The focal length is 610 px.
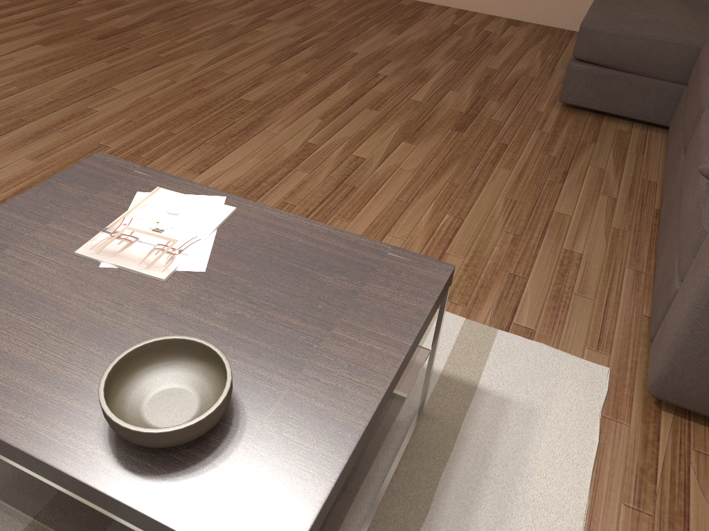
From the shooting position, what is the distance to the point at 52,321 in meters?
1.25

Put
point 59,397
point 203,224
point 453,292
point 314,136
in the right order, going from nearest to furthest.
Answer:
point 59,397
point 203,224
point 453,292
point 314,136

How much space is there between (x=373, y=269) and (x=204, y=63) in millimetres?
3011

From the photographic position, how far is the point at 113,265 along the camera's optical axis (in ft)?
4.60

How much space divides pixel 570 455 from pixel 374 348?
84cm

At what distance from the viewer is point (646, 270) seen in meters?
2.51

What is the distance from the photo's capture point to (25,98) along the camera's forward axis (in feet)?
11.1

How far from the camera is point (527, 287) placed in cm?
236

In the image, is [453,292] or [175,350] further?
[453,292]

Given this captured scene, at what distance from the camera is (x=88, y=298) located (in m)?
1.31

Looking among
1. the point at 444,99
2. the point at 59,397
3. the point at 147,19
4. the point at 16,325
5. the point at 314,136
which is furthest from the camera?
the point at 147,19

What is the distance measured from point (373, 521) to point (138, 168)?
1160mm

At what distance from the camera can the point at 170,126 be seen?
10.6ft

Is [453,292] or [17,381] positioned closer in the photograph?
[17,381]

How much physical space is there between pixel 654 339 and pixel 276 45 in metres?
3.33

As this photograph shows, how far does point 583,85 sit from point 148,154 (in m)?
2.51

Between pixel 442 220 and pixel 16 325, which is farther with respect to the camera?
pixel 442 220

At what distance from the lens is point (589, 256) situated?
2557 mm

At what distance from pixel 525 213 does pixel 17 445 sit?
2.29 metres

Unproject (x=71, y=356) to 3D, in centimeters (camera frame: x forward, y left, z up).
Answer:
(118, 54, -17)

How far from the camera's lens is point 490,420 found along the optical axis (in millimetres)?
1827

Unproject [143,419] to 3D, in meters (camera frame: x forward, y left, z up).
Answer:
(1.06, 0.36, -0.27)

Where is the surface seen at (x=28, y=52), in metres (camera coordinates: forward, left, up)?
(3.90, 2.07, 1.35)
